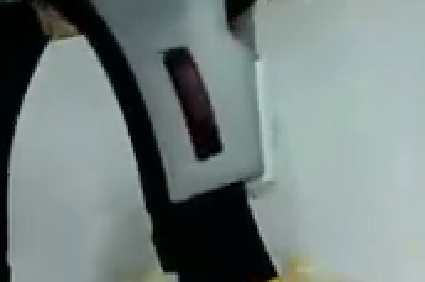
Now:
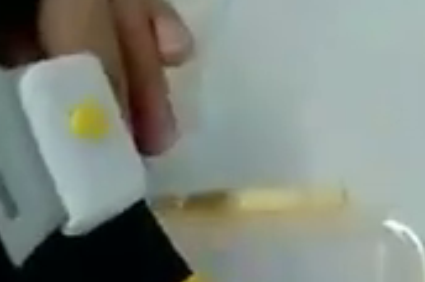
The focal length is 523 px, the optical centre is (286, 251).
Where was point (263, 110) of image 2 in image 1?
hidden
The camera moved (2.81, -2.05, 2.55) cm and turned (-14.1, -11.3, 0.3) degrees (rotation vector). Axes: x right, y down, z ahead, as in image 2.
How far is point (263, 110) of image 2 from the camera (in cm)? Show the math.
Same point in image 1: hidden, so can't triangulate
Depth: about 27.0 cm
